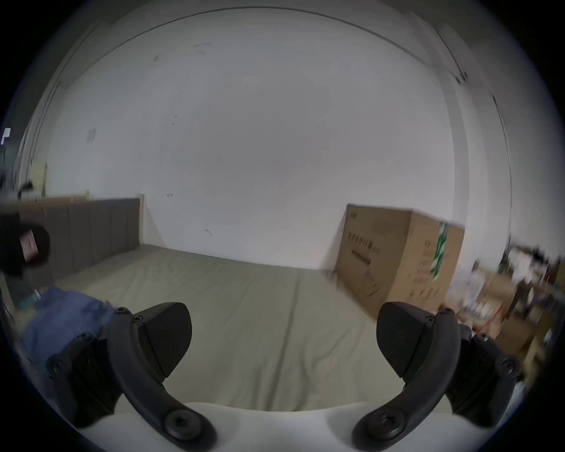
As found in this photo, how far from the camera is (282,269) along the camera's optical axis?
1.072 m

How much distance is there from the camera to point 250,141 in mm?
989

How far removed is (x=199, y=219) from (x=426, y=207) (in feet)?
6.248

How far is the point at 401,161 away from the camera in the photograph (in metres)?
1.071

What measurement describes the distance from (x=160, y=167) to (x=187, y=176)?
25.0 centimetres

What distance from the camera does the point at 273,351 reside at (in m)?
0.404

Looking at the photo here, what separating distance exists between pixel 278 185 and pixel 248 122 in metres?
0.482

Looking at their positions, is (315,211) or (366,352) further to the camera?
(315,211)

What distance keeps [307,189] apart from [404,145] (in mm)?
961

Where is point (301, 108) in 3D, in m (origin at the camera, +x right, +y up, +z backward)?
(0.134, 0.814, -0.966)

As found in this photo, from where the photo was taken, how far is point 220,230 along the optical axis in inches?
41.88

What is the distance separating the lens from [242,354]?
1.225 feet

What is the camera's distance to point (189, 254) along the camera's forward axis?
101.6cm

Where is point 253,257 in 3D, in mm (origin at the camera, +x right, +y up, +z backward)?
(-196, -210, -1110)

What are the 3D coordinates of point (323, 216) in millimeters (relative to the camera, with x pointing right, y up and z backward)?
(281, 69, -1109)

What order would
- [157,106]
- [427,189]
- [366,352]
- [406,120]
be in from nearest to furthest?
1. [366,352]
2. [157,106]
3. [406,120]
4. [427,189]

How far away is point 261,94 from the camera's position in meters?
0.929

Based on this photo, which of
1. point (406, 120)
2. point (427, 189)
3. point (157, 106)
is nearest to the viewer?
point (157, 106)

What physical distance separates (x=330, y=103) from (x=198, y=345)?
4.908 ft

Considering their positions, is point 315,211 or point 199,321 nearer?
point 199,321

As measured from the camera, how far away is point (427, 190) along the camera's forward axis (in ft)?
3.721

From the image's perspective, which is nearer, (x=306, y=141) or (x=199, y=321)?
(x=199, y=321)

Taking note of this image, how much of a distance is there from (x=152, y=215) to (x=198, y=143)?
2.041ft
